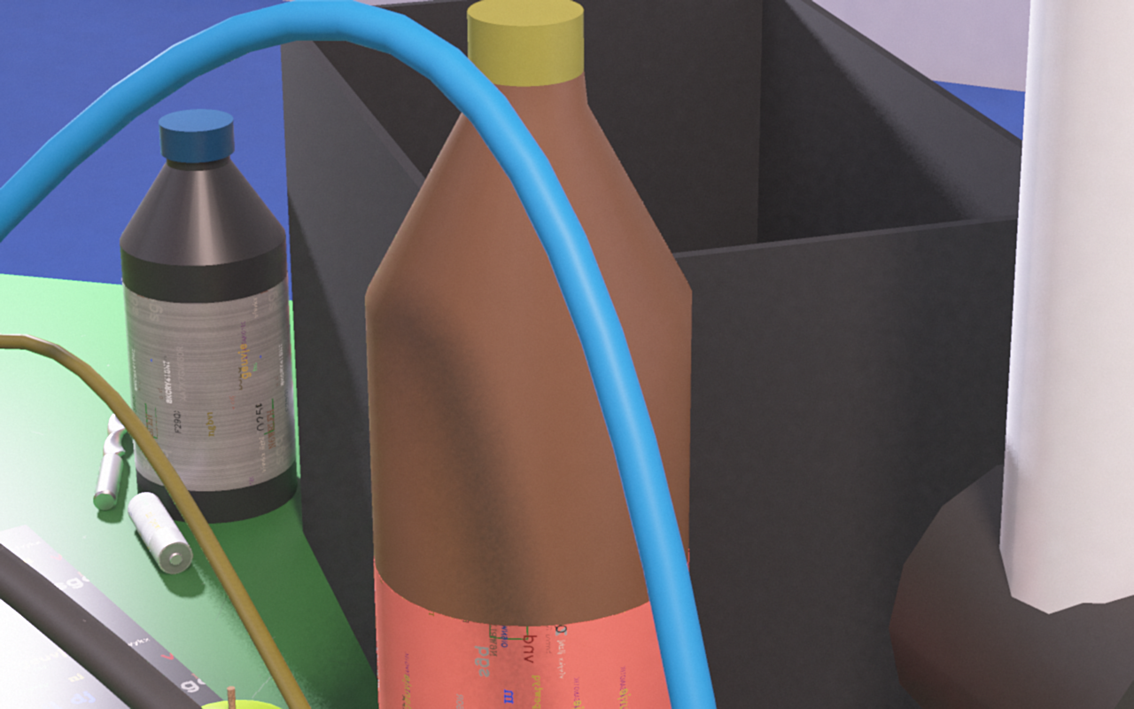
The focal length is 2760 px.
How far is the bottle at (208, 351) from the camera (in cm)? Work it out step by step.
Actual size: about 17.1 cm
Edges: (195, 109), (218, 523)
Size in the image = sqrt((218 - 195)^2 + (523 - 109)^2) = 415 px
Depth = focal length * actual size / size in the image = 2760 * 17.1 / 415 = 113.7 cm
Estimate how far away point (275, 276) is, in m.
1.126
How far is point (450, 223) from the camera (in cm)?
71.3
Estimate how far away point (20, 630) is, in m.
1.041
